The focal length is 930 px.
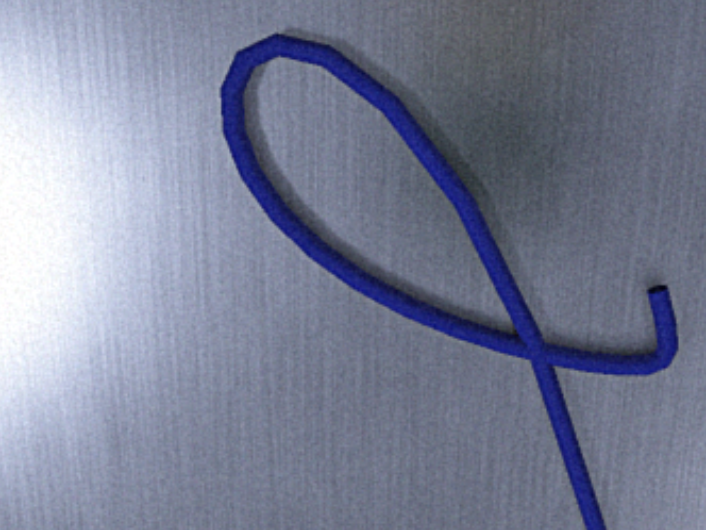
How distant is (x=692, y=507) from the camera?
9.52 inches

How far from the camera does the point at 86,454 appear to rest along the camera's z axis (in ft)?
0.859

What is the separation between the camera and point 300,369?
24.6cm

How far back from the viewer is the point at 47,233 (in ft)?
0.803

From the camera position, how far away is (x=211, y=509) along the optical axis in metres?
0.262

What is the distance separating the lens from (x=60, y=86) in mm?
233

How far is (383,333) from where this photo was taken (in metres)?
0.240
